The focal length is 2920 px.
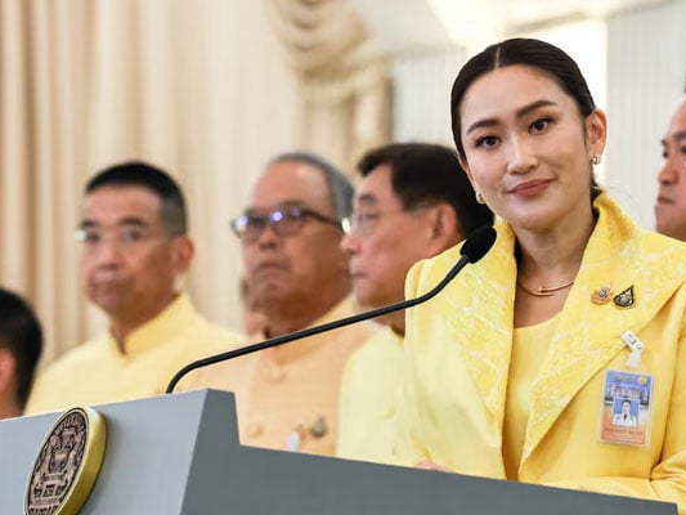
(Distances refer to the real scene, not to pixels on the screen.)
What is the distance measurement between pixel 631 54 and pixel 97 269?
337 cm

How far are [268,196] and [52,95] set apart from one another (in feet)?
15.3

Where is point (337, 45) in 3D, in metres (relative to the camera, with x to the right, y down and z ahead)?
(-0.02, -0.97, 13.40)

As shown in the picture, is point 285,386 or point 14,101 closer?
point 285,386

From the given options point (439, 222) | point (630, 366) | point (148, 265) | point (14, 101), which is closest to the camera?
point (630, 366)

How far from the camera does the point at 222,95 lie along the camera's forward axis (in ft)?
43.9

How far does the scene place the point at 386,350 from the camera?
7105 mm

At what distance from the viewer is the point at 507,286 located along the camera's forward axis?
450 centimetres

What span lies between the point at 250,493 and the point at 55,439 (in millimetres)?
525

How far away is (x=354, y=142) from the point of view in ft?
44.1

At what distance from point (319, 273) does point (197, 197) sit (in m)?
5.03

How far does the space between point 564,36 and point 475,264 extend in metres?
7.65

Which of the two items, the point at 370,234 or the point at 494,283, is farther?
the point at 370,234

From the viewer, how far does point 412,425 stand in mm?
4550

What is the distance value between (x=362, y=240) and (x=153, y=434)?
12.5 feet

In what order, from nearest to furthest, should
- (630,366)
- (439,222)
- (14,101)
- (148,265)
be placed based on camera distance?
(630,366)
(439,222)
(148,265)
(14,101)

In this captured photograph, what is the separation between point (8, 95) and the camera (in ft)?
41.5

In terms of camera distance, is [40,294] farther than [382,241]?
Yes

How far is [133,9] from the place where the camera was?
13.3 metres

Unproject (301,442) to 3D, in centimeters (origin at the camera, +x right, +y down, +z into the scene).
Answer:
(-11, 49, 771)

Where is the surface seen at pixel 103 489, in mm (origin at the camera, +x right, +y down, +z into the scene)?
(-280, 272, 3412)

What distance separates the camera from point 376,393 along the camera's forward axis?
7076 millimetres

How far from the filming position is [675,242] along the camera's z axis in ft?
14.3
